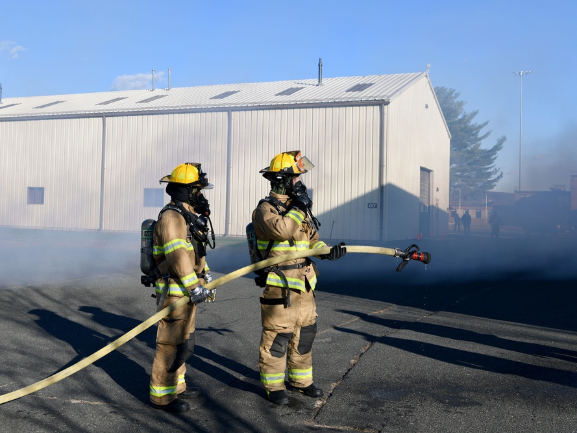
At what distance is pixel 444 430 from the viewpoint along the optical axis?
3997mm

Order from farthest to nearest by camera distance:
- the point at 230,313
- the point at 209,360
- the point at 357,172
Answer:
the point at 357,172 > the point at 230,313 > the point at 209,360

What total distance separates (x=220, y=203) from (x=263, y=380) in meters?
19.6

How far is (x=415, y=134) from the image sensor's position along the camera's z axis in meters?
26.6

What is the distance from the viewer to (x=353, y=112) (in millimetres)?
22380

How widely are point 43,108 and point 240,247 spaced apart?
15.8 meters

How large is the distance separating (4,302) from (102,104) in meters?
22.1

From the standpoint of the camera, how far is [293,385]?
4.70m

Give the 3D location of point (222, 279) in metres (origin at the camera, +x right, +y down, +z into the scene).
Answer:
(-0.50, 0.48, 4.51)

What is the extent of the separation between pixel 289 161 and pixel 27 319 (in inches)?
197

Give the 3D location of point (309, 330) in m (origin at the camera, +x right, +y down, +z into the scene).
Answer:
(0.16, 0.90, 4.67)

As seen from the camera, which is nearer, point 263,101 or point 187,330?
point 187,330

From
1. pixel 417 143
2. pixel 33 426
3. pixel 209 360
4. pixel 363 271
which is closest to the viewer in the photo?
pixel 33 426

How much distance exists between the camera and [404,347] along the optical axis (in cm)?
650

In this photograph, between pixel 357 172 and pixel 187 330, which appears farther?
pixel 357 172

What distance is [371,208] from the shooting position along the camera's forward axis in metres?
22.1

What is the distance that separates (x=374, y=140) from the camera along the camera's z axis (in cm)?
2204

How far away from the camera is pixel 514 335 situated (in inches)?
286

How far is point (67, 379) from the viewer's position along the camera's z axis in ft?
16.9

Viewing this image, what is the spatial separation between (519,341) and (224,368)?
11.7 ft

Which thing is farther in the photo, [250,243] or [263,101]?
[263,101]

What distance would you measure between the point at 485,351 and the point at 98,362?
4.01 m

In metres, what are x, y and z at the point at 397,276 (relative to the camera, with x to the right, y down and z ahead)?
(2.51, 1.38, 13.71)
